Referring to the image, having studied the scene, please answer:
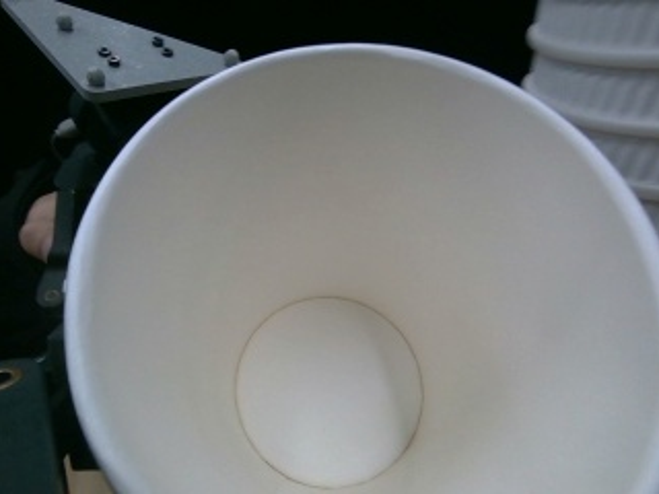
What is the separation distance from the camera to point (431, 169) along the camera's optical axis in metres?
0.094

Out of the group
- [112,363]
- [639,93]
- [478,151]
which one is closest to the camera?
[112,363]

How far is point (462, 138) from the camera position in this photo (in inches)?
3.41

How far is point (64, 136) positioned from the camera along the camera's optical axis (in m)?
0.187

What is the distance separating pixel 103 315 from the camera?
6.2 cm

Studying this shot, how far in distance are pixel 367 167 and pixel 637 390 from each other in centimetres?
6.1

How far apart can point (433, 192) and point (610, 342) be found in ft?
0.140

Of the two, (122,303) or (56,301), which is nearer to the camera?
(122,303)

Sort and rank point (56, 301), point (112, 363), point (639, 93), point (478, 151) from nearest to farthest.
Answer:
point (112, 363)
point (478, 151)
point (639, 93)
point (56, 301)

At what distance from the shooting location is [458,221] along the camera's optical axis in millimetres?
96

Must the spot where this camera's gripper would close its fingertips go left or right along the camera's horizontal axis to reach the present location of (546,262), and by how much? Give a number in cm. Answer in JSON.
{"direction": "right", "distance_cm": 3.7}

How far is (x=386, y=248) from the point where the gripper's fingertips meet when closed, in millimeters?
15

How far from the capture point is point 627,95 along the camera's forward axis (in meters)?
0.108

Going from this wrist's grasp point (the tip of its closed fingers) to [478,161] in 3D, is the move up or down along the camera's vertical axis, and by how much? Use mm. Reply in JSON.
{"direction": "up", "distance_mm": 23}

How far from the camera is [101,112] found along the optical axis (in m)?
0.162

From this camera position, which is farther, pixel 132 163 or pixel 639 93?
pixel 639 93

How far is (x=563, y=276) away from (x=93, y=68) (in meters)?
0.158

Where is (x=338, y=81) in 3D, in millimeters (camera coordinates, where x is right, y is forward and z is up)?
(2, 84, 31)

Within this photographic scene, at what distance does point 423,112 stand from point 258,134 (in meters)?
0.032

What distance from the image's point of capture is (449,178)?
0.304ft

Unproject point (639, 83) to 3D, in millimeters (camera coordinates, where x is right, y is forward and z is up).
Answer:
(70, 106, 37)

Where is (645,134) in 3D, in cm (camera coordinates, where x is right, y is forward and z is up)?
(7.2, 10.7, 2.6)

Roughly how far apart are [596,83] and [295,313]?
99 millimetres

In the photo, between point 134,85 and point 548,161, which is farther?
point 134,85

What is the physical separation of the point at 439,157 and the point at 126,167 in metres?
0.059

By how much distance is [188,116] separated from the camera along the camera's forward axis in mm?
75

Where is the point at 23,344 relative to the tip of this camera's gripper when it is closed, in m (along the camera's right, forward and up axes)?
(-0.213, 0.182, -0.061)
